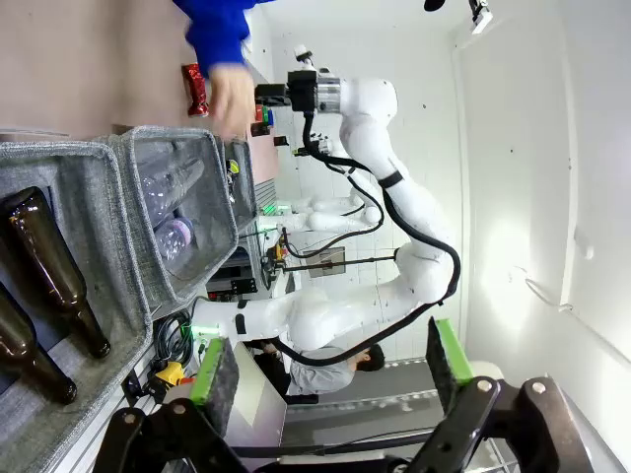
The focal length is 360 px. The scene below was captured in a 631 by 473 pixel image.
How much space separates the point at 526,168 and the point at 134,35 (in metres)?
2.67

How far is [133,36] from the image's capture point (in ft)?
1.54

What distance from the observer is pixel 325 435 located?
326.2 centimetres

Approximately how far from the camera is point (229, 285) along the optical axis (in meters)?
2.03

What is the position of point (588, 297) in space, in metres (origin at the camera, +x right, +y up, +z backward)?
(1.726, -0.350, -1.777)

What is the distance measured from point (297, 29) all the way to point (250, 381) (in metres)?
3.24

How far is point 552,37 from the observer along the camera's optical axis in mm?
1665

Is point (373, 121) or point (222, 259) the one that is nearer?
point (222, 259)

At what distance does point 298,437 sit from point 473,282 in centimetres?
243.7

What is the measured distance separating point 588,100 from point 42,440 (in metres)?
2.46

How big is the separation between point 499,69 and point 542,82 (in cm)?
58.4

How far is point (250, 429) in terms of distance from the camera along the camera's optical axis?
0.93 meters

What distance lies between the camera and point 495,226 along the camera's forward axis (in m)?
2.94

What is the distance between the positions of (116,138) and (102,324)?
21.6 centimetres

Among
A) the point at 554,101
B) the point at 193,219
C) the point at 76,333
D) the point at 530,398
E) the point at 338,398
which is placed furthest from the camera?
the point at 338,398

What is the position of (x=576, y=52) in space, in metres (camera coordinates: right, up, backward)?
(1.557, 1.129, -1.500)

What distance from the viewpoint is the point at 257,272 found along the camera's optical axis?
6.221 ft

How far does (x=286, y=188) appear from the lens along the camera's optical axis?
351.8 centimetres

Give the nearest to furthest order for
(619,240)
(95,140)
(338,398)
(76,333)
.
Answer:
(76,333), (95,140), (619,240), (338,398)

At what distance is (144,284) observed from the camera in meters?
0.38

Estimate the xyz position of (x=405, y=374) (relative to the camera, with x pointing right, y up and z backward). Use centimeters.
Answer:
(104.2, -153.5, -384.0)

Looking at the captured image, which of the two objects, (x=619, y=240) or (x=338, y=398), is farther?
(x=338, y=398)

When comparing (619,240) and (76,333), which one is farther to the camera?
(619,240)
